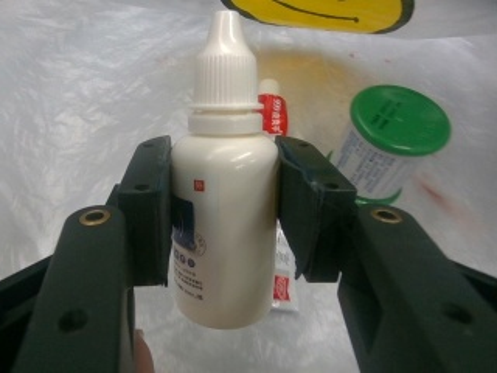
Query: Is there more horizontal room between the green lid at pixel x=399, y=120 and the left edge of the photo than between it and the right edge?
[A] yes
[B] no
Result: [A] yes
Query: In a frame centered on the green lid at pixel x=399, y=120 with image x pointing right, is the x coordinate of the small white plastic dropper bottle at pixel x=224, y=157 negative or positive?
[A] negative
[B] positive
Result: [A] negative
Query: If the small white plastic dropper bottle at pixel x=224, y=157 were moved to exactly where the green lid at pixel x=399, y=120 is, would it look smaller in the photo?
[A] no
[B] yes
Result: [B] yes
